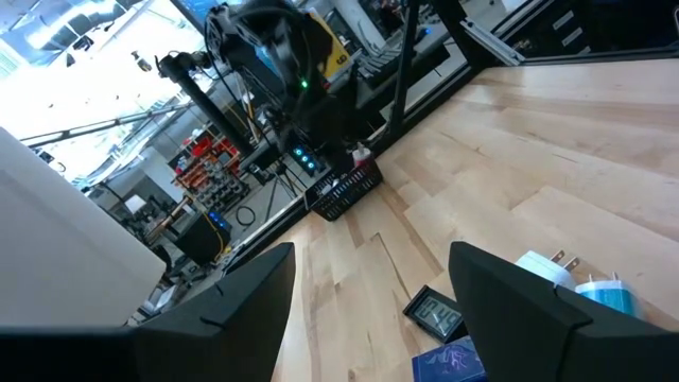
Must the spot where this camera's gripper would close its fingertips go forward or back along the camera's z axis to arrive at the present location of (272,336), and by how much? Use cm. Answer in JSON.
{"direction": "back", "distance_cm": 2.7}

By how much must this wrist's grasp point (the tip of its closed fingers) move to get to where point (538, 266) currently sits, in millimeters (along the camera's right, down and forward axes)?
(125, 31, 126)

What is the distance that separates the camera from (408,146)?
26.23 inches

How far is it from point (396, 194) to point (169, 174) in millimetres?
3966

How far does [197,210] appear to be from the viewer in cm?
406.3

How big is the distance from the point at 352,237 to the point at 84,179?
421.4 cm

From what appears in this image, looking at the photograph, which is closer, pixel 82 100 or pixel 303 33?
pixel 303 33

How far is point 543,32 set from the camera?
69.2 cm

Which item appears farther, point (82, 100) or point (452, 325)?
point (82, 100)

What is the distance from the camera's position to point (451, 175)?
0.474 metres

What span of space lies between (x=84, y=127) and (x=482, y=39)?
414.0 cm

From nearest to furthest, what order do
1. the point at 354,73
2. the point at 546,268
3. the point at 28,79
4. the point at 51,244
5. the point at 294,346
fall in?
the point at 546,268 < the point at 51,244 < the point at 294,346 < the point at 354,73 < the point at 28,79

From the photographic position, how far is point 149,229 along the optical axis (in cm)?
394.2

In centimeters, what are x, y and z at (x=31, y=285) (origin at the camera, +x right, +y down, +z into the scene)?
(-24.9, 7.3, 27.2)

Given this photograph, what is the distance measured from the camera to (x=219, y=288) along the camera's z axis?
2.84 inches

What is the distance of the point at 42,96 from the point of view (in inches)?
132.51

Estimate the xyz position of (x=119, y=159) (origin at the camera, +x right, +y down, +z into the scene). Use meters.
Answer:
(-2.455, -0.383, 3.750)

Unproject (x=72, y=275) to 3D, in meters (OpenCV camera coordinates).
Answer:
(-0.237, 0.071, 0.298)

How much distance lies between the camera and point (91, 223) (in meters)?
0.336

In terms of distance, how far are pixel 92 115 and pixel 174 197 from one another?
1174 millimetres

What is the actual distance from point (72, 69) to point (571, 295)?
450.8 centimetres

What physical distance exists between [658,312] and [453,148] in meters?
0.366

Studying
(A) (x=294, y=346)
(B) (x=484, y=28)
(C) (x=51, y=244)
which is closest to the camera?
(C) (x=51, y=244)

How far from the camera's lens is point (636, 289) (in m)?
0.211

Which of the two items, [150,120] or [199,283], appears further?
[199,283]

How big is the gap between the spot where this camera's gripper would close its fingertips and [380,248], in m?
0.352

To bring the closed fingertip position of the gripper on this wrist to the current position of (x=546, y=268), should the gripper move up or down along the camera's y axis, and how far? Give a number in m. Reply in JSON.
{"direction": "down", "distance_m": 0.031}
